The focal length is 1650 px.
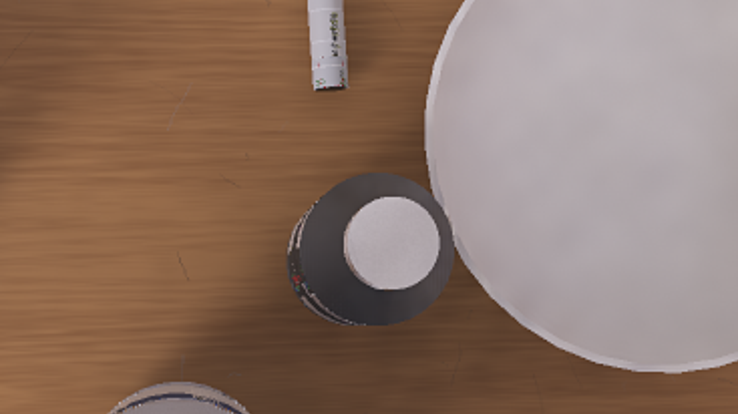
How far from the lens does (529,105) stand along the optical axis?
2.221 feet

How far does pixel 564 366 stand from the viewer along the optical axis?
676 millimetres

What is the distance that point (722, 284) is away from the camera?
0.667m

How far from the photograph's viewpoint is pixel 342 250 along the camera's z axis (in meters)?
0.550

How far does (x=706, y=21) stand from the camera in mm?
678

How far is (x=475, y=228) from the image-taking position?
64.7 cm
